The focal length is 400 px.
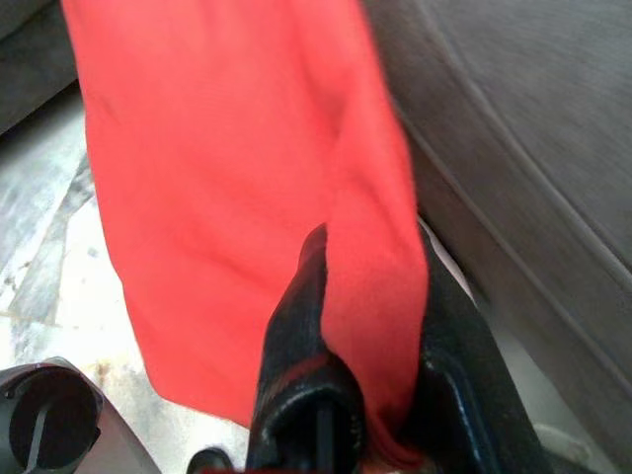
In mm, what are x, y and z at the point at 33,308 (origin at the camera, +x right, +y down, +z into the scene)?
(-537, 149, 749)

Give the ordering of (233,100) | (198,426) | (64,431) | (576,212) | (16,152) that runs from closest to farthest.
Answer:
(233,100) < (576,212) < (64,431) < (198,426) < (16,152)

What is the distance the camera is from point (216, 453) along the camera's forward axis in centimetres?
55.1

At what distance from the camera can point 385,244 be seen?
60 millimetres

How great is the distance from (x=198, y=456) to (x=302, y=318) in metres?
0.606

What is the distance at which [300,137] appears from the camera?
10.9 centimetres

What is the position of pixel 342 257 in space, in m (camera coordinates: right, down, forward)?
(0.004, 0.004, 0.061)

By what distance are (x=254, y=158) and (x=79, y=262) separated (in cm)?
76.4

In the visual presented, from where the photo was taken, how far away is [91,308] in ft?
2.310

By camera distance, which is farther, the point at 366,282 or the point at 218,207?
the point at 218,207

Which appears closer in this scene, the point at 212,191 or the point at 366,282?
the point at 366,282

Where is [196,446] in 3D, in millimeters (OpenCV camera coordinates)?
(-172, 311, 565)

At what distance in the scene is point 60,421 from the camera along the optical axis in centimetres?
32.0

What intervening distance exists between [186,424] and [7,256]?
556 millimetres

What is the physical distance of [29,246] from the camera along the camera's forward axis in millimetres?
805

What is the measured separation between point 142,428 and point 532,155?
2.112 feet

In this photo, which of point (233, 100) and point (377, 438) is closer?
point (377, 438)

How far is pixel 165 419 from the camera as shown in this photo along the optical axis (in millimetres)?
593

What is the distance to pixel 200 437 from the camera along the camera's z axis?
0.567m

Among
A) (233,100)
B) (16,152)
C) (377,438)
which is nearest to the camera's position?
(377,438)

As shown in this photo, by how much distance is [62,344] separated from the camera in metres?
0.700

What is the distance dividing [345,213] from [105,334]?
736 millimetres

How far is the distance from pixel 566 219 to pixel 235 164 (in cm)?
18.1
